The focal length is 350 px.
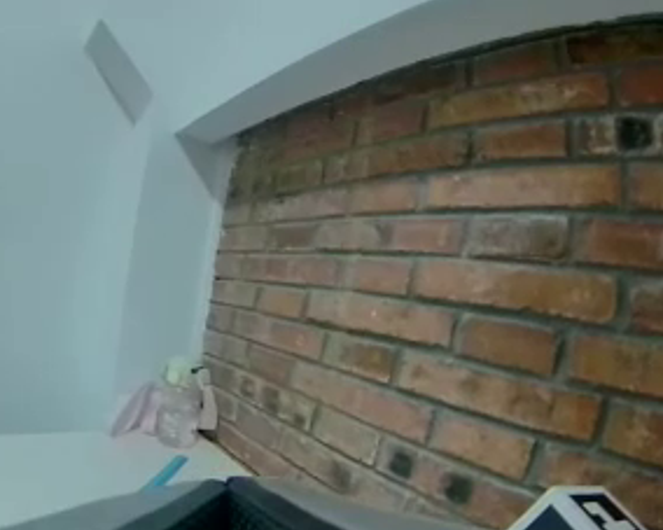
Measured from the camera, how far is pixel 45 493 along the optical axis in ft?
1.034

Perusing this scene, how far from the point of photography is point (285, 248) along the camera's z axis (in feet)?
2.093

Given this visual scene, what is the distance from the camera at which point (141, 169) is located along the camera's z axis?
26.23 inches

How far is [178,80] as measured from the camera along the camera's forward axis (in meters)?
0.695

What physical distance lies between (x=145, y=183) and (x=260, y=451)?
1.919ft

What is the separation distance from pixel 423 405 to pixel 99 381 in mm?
664

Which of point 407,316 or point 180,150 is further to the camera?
point 180,150

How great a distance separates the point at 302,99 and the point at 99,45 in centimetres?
51.3

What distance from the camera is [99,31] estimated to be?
60.0cm

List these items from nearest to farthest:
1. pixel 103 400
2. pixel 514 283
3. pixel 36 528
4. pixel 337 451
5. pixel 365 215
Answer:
pixel 36 528 → pixel 514 283 → pixel 337 451 → pixel 365 215 → pixel 103 400

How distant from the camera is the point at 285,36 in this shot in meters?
0.492

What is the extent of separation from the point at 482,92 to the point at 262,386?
56.9 centimetres

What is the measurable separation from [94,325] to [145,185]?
0.344 meters

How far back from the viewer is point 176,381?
58.5cm

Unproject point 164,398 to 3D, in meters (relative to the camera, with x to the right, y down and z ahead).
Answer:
(-0.315, 0.259, 0.595)

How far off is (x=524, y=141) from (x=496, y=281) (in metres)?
0.170

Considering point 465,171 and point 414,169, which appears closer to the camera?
point 465,171

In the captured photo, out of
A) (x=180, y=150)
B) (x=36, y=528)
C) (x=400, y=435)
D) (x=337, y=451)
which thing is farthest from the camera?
(x=180, y=150)

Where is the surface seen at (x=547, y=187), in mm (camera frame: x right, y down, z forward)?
(246, -89, 394)

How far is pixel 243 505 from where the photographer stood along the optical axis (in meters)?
0.083

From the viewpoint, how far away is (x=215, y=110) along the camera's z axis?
616mm

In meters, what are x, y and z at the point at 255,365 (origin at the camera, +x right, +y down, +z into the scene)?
(-0.136, 0.186, 0.625)
